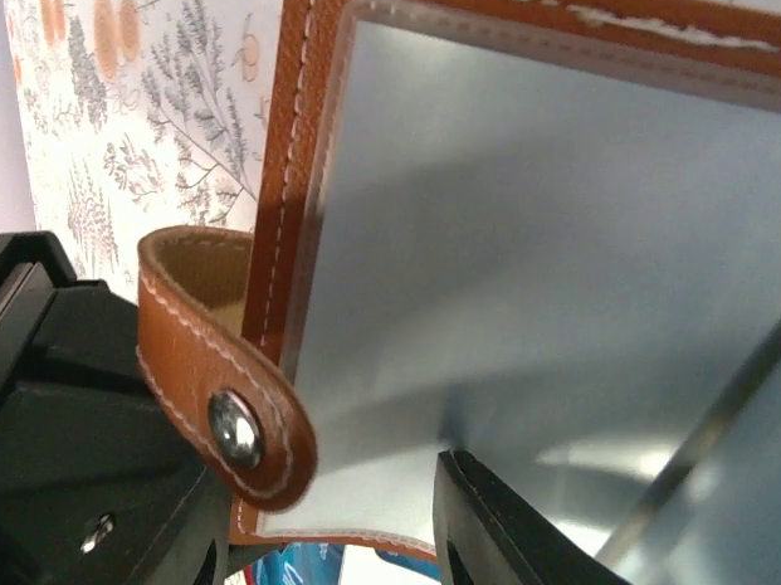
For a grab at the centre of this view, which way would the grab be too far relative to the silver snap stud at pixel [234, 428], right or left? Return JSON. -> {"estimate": "right"}
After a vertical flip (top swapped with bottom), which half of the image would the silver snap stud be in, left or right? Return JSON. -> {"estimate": "left"}
